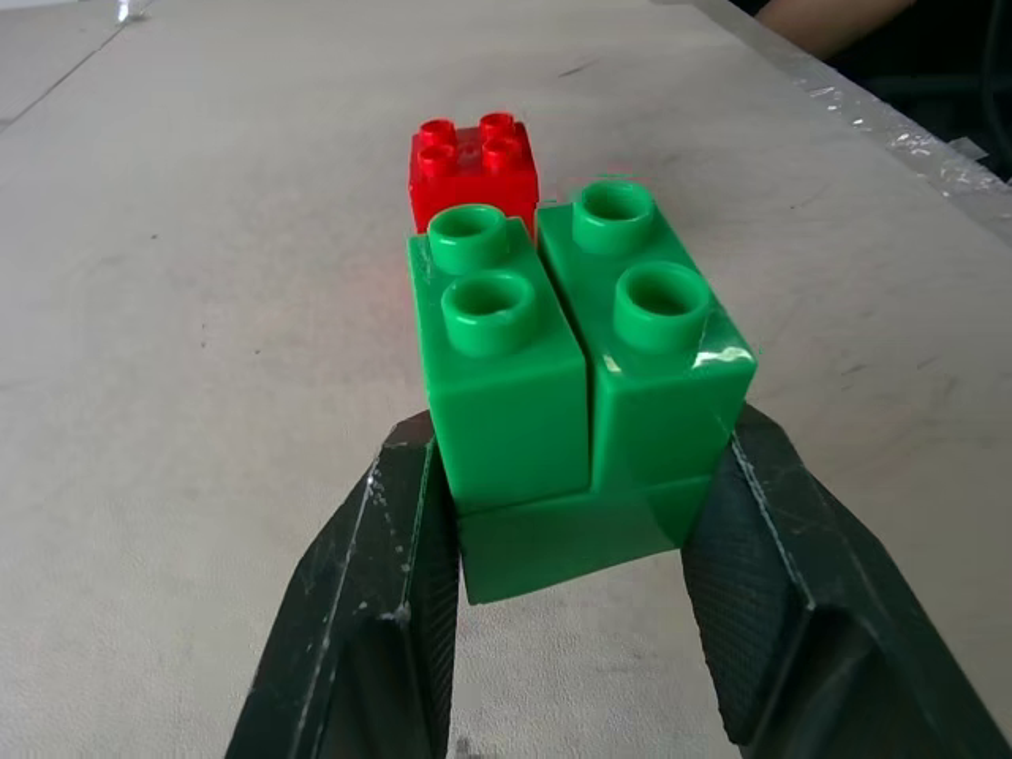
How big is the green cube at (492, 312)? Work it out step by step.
Real size: about 3.9 cm
Endpoints: (471, 207), (531, 499)
Size in the image = sqrt((531 - 471)^2 + (499 - 207)^2) = 298 px
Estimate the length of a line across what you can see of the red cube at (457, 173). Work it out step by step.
Real size: about 3.2 cm
Endpoints: (410, 173), (536, 173)
Size in the image = 536 - 410 = 126 px
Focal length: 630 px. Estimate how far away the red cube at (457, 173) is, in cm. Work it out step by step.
Distance from the camera = focal length * real size / size in the image = 630 * 3.2 / 126 = 16.0 cm
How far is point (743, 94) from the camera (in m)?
0.258
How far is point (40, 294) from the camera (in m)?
0.196
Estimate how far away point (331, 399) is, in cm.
15.1
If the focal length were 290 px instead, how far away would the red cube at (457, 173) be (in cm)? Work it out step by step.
Distance from the camera = focal length * real size / size in the image = 290 * 3.2 / 126 = 7.4 cm
